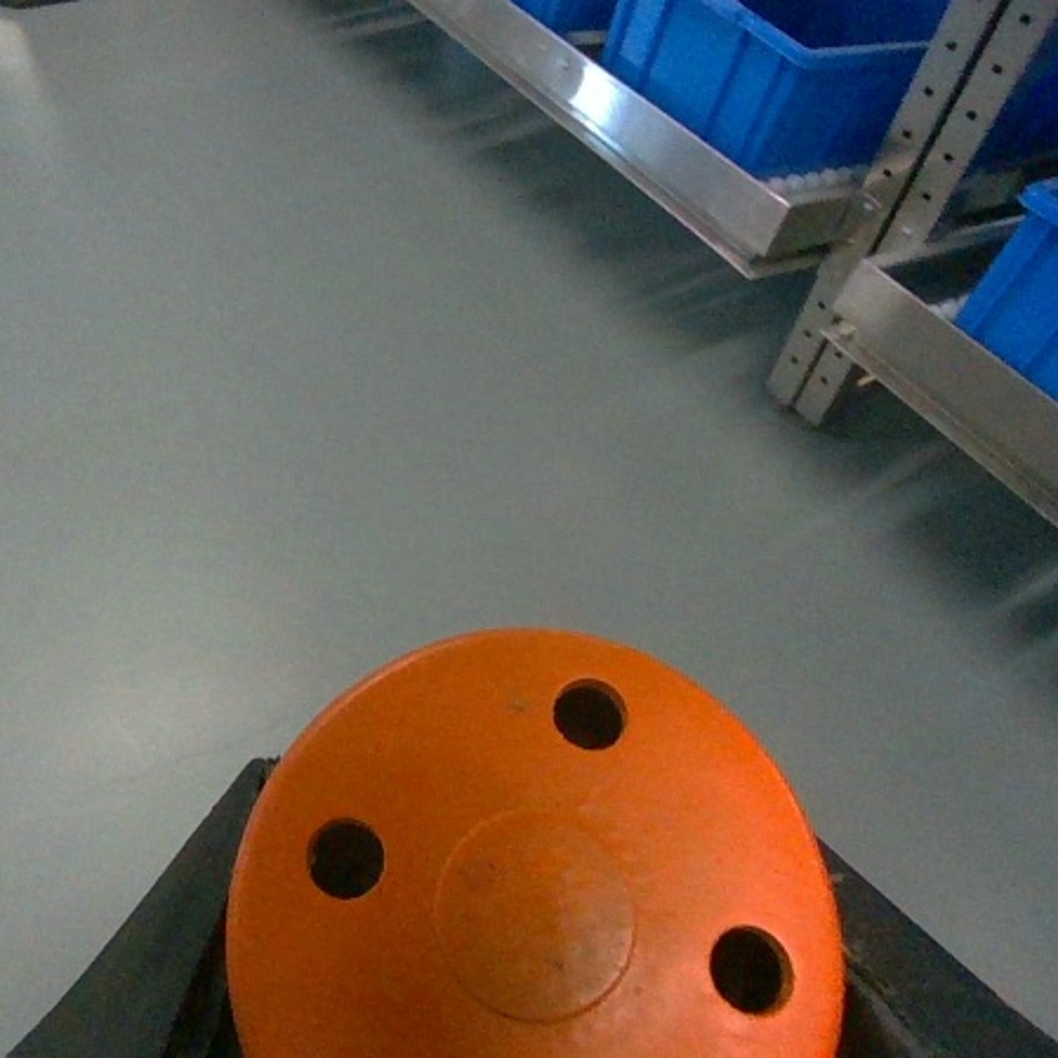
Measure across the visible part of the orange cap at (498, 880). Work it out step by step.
Physical size ≈ 5.0 cm
Edge pixels: (234, 880), (828, 880)
Apparent size = 828 - 234 = 594 px
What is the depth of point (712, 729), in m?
0.07
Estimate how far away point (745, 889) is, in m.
0.07
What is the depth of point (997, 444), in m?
1.02
